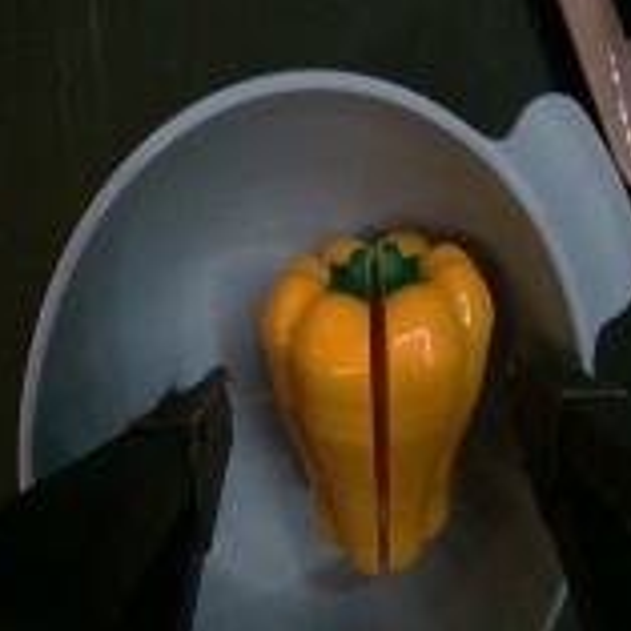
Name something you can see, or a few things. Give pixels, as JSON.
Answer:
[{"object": "orange-yellow squash", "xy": [379, 403]}, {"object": "pale bowl", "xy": [146, 291]}]

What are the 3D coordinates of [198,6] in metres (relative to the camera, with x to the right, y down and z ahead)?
(-0.032, -0.064, 0.175)

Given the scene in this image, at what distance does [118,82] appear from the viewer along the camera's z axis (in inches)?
6.90

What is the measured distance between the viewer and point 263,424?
183 mm

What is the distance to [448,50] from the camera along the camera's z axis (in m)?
0.181

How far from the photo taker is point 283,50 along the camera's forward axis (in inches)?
6.98

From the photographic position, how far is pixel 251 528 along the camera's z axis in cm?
18.1

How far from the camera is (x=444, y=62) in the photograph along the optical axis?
181 millimetres

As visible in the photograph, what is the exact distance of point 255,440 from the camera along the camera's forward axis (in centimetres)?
18.3

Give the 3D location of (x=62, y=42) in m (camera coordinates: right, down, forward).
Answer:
(-0.069, -0.056, 0.173)

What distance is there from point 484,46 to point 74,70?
11.5 cm

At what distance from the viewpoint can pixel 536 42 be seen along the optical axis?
183 millimetres
